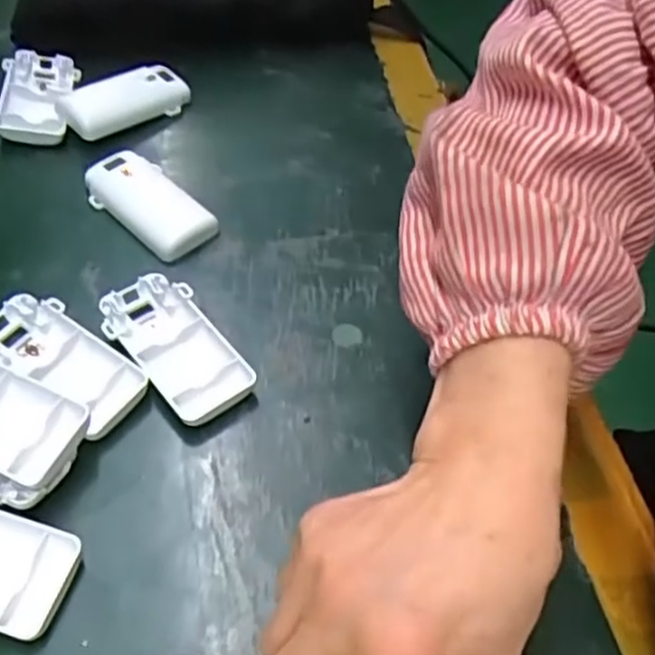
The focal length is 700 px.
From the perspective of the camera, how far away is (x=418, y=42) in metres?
0.612

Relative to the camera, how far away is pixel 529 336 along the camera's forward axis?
0.794 ft

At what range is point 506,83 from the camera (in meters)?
0.297

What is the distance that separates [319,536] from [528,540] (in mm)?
65

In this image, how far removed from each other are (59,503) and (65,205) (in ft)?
0.698

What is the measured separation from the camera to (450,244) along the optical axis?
0.840ft

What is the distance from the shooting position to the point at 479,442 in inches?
9.04

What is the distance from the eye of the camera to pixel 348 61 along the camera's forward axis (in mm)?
576

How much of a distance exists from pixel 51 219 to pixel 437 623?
358 mm

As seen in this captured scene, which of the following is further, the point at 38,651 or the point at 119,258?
the point at 119,258

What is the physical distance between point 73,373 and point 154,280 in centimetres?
7.1

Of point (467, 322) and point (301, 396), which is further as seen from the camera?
point (301, 396)

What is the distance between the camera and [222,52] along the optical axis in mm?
585

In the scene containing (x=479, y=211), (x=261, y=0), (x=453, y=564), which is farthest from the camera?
(x=261, y=0)

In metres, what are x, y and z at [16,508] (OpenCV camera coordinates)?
(-0.139, 0.081, 0.306)

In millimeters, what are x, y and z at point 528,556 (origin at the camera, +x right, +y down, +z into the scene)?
(60, 69, 214)

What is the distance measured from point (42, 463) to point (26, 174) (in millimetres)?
245

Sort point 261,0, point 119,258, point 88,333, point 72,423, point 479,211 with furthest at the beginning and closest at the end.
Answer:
1. point 261,0
2. point 119,258
3. point 88,333
4. point 72,423
5. point 479,211

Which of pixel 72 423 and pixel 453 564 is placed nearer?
pixel 453 564

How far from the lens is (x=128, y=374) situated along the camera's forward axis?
1.176ft

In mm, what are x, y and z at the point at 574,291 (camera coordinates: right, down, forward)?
(83, -12, 242)

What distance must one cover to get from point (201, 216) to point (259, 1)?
224 millimetres

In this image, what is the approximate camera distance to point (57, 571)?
29.3 centimetres
